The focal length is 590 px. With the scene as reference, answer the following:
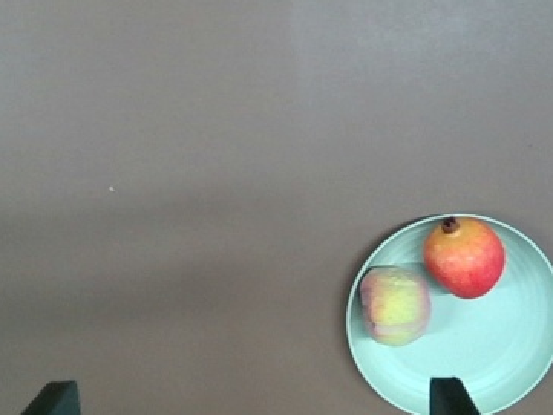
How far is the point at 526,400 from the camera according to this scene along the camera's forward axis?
25.42 inches

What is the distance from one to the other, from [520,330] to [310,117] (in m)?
0.31

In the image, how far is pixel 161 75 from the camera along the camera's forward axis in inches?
23.78

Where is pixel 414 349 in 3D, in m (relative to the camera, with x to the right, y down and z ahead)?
(0.146, 0.150, 0.632)

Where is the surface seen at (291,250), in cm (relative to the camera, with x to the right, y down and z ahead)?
(1.7, 4.5, 63.1)

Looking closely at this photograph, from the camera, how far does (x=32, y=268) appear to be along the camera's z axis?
2.144ft

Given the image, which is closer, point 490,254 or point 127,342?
point 490,254

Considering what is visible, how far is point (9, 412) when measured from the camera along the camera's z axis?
0.69 metres

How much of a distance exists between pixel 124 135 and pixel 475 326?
419 mm

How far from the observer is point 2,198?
0.64 m

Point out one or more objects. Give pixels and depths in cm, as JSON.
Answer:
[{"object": "green plate", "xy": [490, 346], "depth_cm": 62.7}]

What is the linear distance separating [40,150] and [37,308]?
0.17 meters

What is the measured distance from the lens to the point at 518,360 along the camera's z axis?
0.62m

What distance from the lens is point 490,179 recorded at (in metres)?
0.60

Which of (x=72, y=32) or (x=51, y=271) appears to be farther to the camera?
(x=51, y=271)

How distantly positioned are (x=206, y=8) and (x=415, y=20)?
211 mm

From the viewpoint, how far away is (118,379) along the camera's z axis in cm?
67.2

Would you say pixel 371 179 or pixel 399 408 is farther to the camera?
pixel 399 408
